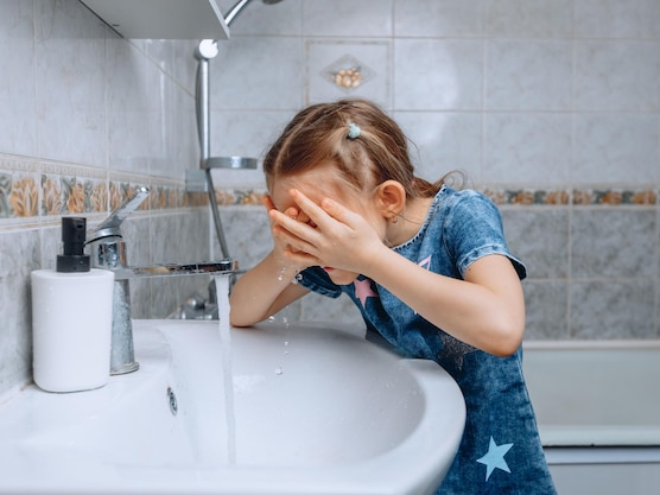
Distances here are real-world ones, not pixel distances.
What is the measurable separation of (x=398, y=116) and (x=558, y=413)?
920 mm

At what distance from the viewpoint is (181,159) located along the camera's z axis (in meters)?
1.41

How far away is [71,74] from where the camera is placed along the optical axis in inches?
28.6

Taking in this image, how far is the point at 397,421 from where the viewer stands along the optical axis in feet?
1.92

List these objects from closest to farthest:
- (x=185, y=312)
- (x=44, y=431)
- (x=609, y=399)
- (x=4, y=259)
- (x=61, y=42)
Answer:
(x=44, y=431), (x=4, y=259), (x=61, y=42), (x=185, y=312), (x=609, y=399)

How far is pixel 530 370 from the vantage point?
1.87 meters

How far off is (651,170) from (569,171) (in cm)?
24

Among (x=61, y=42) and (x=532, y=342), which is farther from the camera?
(x=532, y=342)

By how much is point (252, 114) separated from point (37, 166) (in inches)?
51.0

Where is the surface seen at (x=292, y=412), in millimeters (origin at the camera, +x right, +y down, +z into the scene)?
(-39, 172, 709)

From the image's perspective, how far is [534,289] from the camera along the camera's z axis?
1.96 metres

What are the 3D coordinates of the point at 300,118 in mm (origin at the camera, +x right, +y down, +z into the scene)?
(-35, -157, 821)

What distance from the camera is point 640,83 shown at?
1.91m

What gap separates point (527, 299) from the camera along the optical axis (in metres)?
1.97

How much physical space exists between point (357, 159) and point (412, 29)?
126cm

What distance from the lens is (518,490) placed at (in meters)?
0.81

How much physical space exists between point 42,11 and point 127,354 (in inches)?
13.1

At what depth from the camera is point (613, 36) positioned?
1896 millimetres

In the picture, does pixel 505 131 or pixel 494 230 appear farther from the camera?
pixel 505 131

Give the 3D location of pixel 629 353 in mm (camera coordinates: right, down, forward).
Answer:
(850, 300, 1919)

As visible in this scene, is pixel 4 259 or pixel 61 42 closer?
pixel 4 259

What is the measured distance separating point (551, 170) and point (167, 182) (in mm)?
1146

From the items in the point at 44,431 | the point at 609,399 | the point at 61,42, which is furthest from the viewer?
the point at 609,399
